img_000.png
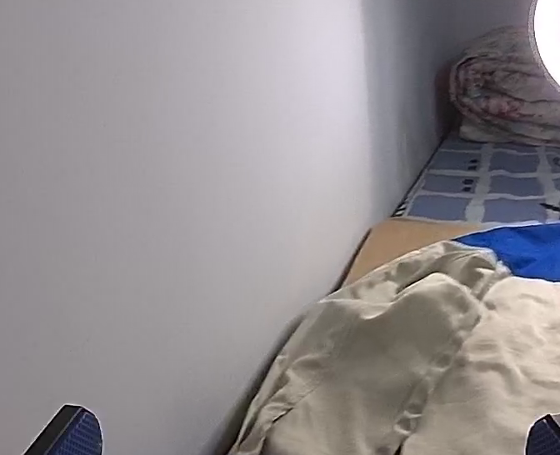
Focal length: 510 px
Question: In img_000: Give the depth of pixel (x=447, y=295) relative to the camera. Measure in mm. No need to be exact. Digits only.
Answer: 545

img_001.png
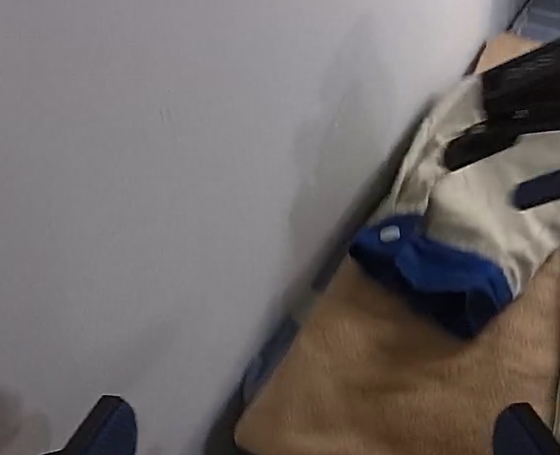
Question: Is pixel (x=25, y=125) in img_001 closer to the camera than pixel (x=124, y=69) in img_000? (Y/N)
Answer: Y.

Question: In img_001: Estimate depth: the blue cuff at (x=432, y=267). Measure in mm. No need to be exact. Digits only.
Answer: 335

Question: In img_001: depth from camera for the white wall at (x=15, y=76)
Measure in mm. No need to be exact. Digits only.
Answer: 142

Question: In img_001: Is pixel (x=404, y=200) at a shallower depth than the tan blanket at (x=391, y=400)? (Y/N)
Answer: N.

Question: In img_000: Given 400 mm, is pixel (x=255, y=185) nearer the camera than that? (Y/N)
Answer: N.

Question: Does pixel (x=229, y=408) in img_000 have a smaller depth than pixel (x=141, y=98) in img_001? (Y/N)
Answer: N.

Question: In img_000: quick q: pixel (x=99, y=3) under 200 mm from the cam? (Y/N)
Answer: N.

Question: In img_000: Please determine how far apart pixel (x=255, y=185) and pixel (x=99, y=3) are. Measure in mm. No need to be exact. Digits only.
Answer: 264

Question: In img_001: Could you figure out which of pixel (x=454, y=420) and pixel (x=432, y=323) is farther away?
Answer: pixel (x=432, y=323)

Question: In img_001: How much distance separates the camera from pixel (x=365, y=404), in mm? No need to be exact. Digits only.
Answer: 280

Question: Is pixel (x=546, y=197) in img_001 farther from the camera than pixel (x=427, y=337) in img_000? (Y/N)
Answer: N.

